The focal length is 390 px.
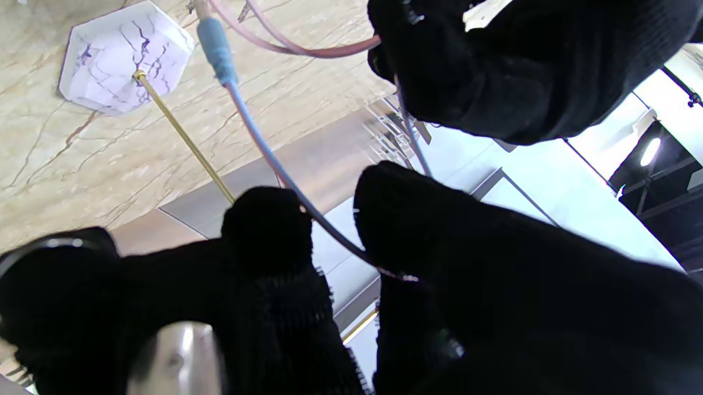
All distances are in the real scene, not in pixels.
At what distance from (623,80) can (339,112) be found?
604 mm

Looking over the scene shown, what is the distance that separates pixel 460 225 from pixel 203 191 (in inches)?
22.01

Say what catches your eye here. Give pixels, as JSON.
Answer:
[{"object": "blue strand", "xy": [281, 171]}]

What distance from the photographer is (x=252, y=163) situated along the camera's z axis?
63.6 centimetres

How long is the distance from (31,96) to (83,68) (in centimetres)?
4.5

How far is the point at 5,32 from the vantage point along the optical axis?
198 millimetres

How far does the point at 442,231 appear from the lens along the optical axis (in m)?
0.076

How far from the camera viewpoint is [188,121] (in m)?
0.401

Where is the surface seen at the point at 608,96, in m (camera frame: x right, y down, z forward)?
(0.083, -0.033, 0.137)

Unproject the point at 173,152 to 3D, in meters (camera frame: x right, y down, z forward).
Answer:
(-0.203, -0.051, 0.428)

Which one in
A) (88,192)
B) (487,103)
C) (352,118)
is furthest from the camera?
(352,118)

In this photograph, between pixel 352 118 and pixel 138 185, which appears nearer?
pixel 138 185

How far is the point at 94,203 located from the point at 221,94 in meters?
0.184

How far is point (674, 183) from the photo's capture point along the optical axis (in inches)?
170.85

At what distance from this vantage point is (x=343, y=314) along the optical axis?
659 millimetres

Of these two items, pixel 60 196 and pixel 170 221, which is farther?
pixel 170 221

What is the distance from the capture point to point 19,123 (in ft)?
0.826

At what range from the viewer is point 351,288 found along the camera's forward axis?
687 millimetres
